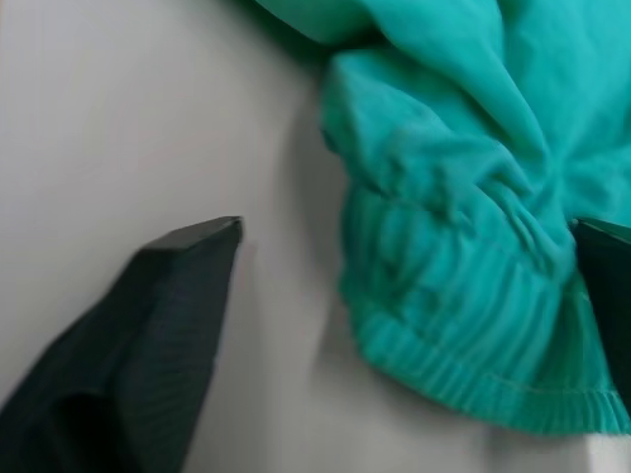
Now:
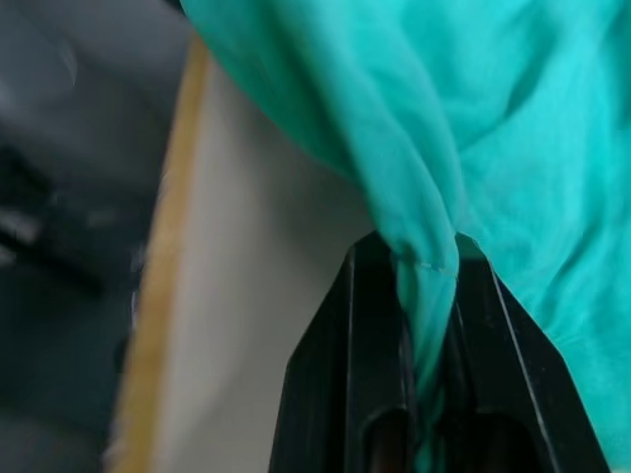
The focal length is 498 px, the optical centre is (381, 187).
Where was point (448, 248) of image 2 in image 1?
moved
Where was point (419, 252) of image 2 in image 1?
moved
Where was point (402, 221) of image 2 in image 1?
moved
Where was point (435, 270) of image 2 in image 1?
moved
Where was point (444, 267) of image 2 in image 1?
moved
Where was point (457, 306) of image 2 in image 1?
moved
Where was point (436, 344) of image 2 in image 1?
moved
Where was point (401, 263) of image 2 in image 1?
moved
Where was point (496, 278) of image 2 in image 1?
on the gripper
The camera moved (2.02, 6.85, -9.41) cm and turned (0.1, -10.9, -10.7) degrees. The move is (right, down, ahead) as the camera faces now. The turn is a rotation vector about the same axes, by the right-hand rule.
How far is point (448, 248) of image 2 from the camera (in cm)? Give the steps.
Same point in image 1: it moved, so can't triangulate
Depth by eye: about 6.8 cm
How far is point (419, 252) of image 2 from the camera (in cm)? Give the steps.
Same point in image 1: it moved, so can't triangulate
Depth by eye: about 6.7 cm
